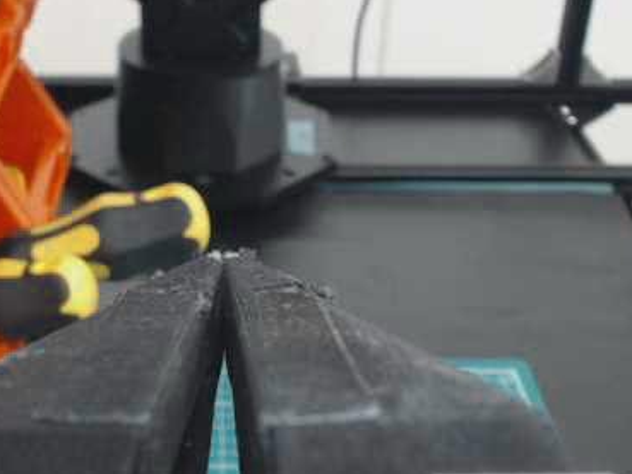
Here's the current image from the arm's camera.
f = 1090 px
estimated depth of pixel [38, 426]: 9 cm
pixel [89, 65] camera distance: 193 cm
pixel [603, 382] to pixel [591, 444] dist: 6 cm
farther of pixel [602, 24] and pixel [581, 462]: pixel [602, 24]
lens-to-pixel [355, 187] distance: 83 cm
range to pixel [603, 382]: 64 cm
